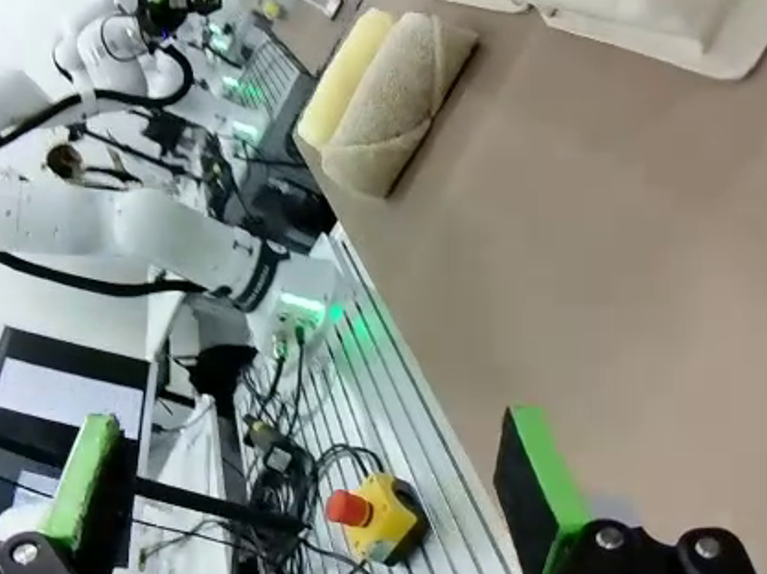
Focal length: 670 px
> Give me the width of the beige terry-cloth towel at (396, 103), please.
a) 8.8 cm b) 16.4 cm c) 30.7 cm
a)
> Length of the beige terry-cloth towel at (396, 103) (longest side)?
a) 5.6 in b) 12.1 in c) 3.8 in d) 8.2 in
d)
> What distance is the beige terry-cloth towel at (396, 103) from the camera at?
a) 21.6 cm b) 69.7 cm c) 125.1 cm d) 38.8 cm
b)
